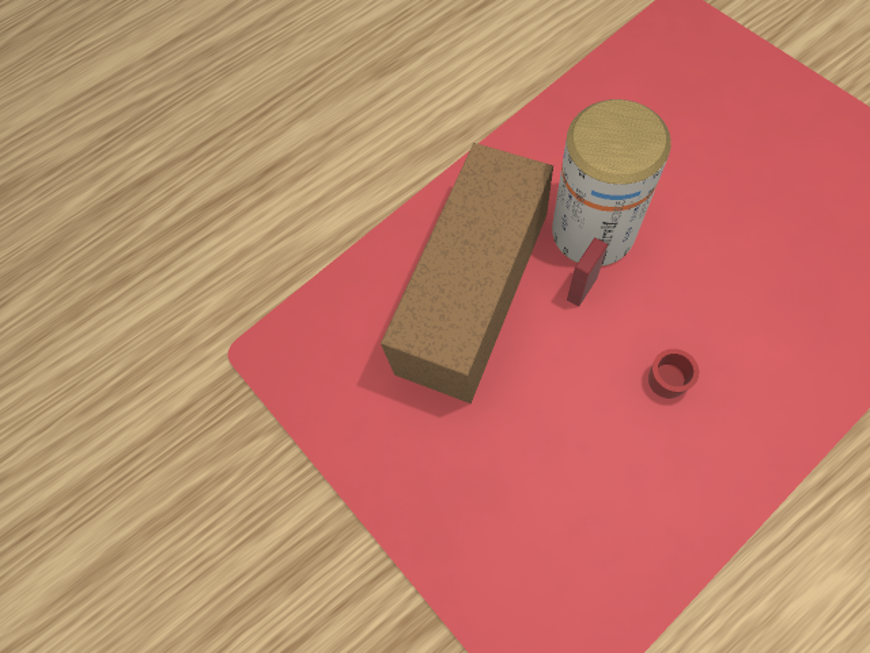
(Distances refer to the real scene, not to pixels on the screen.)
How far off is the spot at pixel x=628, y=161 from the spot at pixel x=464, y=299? 0.137 metres
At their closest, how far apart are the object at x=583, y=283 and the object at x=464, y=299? 0.039 metres
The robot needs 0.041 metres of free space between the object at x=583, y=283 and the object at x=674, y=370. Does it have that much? yes
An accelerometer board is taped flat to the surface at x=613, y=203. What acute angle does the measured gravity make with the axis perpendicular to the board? 90 deg
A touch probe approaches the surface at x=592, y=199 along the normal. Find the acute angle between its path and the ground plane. 0 deg
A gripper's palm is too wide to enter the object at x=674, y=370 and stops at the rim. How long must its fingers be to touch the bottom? 0.019 metres
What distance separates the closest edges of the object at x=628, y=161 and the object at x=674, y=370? 0.084 metres
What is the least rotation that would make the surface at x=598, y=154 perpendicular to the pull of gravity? 0 deg
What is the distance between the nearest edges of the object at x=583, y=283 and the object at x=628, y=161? 0.005 metres
